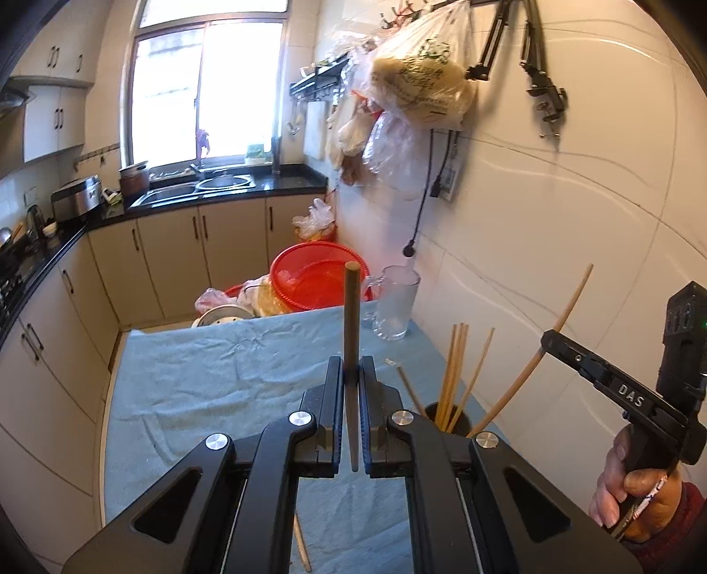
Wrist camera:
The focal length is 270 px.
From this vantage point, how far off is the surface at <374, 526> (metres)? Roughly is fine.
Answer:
about 0.28 m
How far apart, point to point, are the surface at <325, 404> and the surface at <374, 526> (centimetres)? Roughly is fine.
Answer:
about 35 cm
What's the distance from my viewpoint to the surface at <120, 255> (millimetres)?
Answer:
about 1091 mm
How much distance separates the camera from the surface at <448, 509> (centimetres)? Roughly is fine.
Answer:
about 4 cm
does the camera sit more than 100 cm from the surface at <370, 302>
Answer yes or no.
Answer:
no
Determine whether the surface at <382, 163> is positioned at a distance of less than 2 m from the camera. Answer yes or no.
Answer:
yes
